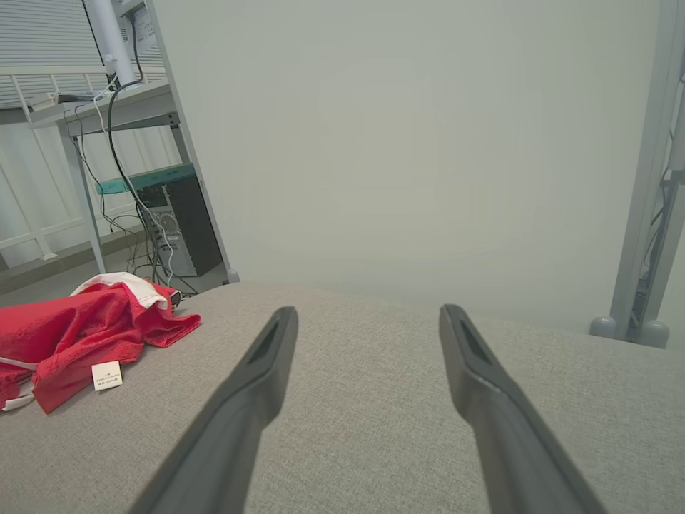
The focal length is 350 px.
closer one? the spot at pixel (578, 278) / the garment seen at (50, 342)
garment seen at (50, 342)
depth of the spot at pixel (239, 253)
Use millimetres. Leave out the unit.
1036
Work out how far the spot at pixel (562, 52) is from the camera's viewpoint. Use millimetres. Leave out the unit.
495
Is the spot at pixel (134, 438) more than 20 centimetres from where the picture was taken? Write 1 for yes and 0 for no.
1
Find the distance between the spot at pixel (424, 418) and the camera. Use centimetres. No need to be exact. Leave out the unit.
26
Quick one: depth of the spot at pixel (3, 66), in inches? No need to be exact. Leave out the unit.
67
